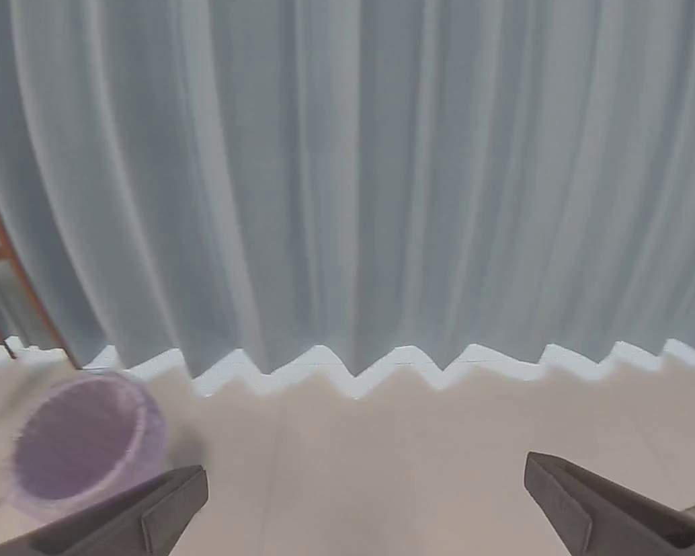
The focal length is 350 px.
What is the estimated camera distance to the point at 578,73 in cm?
43.2

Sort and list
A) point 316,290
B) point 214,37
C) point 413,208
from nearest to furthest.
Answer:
point 214,37 → point 413,208 → point 316,290

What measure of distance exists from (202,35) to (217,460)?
711 mm

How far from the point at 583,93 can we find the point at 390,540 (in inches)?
30.25

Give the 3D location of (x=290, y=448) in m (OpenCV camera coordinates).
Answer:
(-0.109, 0.315, 0.601)

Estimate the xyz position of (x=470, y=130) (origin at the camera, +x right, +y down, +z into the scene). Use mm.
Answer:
(188, -232, 502)

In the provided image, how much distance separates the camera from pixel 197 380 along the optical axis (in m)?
0.771

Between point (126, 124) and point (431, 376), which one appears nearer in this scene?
point (126, 124)

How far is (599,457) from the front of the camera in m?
0.502

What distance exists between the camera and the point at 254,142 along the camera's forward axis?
1.762 ft

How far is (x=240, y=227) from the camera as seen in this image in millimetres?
599

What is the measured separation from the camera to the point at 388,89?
0.491 metres

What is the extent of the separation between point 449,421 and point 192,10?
0.808m

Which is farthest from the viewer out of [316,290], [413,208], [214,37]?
[316,290]

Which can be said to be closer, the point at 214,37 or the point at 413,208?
the point at 214,37

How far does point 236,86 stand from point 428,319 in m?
0.570

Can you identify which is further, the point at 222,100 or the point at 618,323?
the point at 618,323

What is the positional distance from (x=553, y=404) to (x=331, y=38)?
30.20 inches

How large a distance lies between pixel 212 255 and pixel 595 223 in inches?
30.51

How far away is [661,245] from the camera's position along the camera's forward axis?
1.854 feet

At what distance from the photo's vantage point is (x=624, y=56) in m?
0.401

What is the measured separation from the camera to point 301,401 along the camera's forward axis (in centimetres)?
70.8

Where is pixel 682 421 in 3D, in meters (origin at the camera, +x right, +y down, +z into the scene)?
(0.732, 0.307, 0.521)
